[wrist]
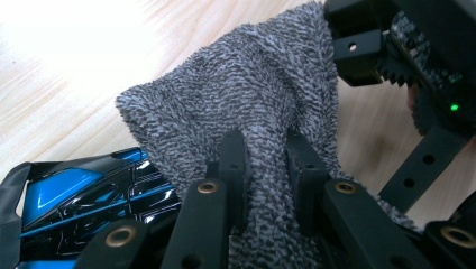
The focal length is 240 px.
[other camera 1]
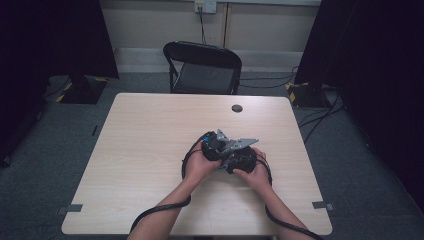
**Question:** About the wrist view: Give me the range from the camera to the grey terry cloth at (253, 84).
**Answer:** About 3.7 inches

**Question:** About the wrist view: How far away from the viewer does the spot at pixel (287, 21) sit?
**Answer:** About 3.9 inches

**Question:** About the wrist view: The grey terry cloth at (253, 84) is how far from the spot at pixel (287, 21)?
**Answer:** About 1.2 inches

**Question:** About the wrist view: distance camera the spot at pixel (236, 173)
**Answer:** About 2.8 inches

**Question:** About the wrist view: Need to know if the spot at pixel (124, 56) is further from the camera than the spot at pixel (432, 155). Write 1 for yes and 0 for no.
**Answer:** 1

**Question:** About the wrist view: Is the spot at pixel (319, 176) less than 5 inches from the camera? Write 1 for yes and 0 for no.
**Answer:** 1

